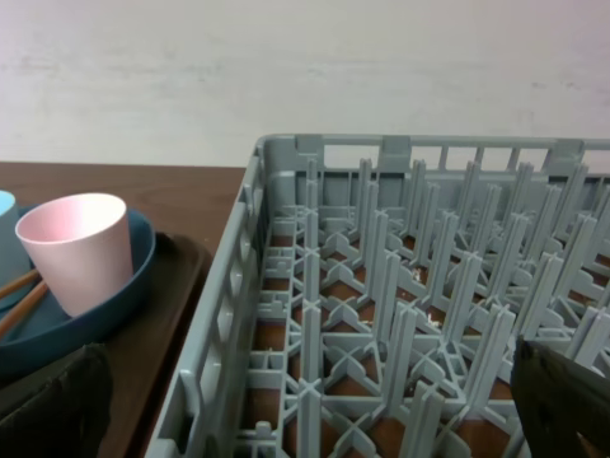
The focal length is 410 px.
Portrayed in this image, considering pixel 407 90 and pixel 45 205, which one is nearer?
pixel 45 205

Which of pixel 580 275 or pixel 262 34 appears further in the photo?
pixel 262 34

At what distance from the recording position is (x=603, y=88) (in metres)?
0.53

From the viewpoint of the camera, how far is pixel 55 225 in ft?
1.06

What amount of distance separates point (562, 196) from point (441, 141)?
0.13 m

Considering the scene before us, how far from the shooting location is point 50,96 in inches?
22.58

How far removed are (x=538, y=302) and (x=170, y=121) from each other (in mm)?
503

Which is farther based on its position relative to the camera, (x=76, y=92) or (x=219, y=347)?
(x=76, y=92)

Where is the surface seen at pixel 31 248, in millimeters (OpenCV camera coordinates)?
(-189, 14, 282)

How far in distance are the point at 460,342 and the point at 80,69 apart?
0.57 meters

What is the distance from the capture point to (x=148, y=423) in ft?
0.85

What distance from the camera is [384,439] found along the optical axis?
0.25 m

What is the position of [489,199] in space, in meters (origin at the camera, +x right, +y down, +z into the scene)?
(0.174, -0.028, 0.387)

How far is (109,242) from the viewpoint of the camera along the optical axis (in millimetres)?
299

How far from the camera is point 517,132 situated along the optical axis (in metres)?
0.56

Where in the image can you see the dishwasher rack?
(408,255)

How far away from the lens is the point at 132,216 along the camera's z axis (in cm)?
36.9

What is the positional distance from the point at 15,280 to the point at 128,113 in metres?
0.33
